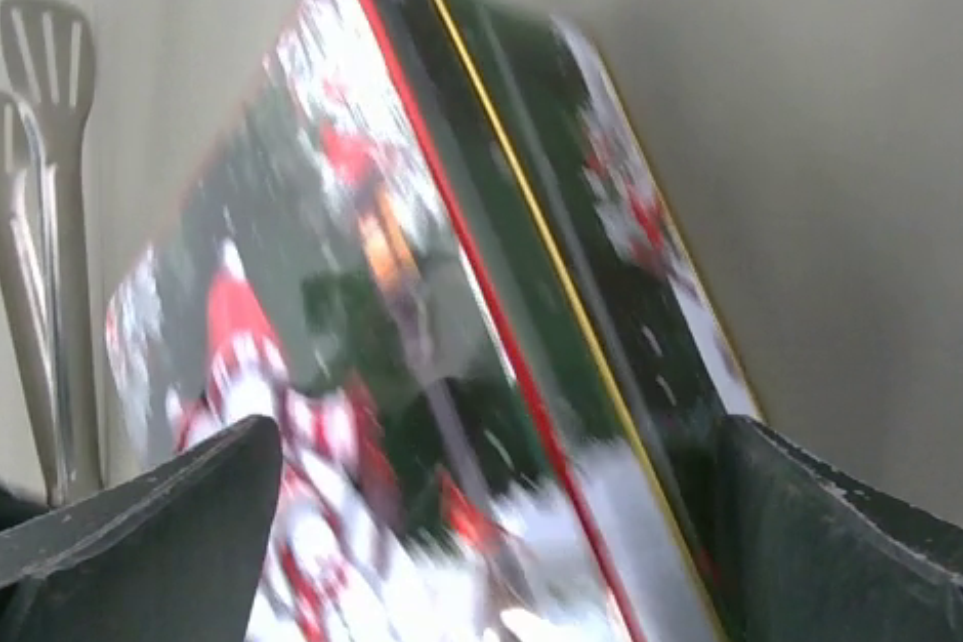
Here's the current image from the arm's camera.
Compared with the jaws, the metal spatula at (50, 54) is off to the left.
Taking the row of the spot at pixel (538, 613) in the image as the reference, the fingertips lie above it.
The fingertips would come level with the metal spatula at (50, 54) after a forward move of 0.284 metres.
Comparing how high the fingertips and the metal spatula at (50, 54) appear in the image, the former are lower.
